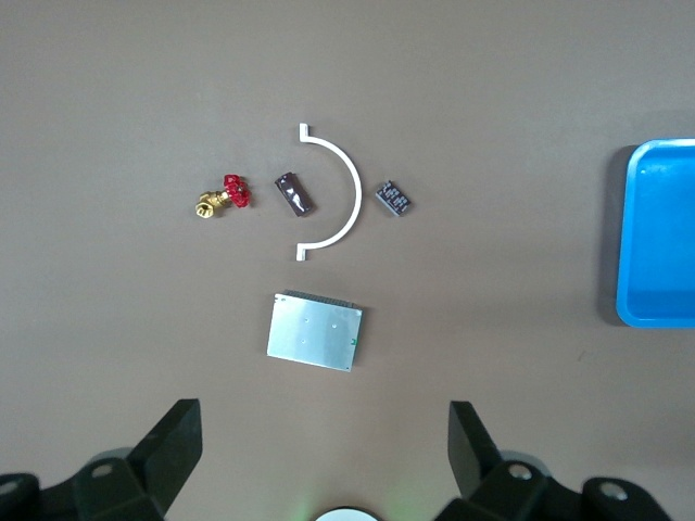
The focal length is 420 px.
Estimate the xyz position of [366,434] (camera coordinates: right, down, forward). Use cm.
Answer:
(2.5, 27.8, 68.7)

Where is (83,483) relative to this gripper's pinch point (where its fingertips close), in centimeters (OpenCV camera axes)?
(-5.5, -0.9, -6.3)

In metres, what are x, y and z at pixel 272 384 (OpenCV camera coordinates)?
(-0.128, 0.194, 0.683)

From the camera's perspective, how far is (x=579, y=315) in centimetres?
63.6

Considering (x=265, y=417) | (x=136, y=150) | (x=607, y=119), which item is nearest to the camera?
(x=607, y=119)

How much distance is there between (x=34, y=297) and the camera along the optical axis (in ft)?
2.244

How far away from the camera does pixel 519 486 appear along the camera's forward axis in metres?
0.098

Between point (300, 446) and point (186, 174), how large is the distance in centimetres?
47.4

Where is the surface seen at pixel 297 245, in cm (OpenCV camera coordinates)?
(-8.2, -2.9, 64.5)

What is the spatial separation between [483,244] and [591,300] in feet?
0.605

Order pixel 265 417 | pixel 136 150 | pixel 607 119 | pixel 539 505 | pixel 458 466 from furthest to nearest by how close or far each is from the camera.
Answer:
pixel 265 417 → pixel 136 150 → pixel 607 119 → pixel 458 466 → pixel 539 505

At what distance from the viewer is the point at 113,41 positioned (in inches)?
24.12

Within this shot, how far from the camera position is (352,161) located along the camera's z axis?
61.9 cm

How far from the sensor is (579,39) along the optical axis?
575mm

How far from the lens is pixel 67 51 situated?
619mm

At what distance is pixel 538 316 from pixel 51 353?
791 mm

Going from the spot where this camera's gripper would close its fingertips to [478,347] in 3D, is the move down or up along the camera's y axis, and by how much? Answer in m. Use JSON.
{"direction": "down", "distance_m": 0.066}

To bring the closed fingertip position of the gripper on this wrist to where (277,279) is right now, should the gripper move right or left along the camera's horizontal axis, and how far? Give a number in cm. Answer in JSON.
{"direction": "left", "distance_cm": 10.4}

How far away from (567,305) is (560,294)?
0.066ft

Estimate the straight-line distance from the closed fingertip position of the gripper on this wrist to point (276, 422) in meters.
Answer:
0.576

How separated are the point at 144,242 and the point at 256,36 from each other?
353mm

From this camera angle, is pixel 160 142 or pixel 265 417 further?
pixel 265 417

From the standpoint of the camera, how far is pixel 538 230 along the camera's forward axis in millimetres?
620

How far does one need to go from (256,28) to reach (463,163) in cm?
35.3

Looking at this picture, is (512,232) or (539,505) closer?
(539,505)

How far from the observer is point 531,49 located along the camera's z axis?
58.1 centimetres

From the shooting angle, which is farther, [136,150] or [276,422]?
[276,422]
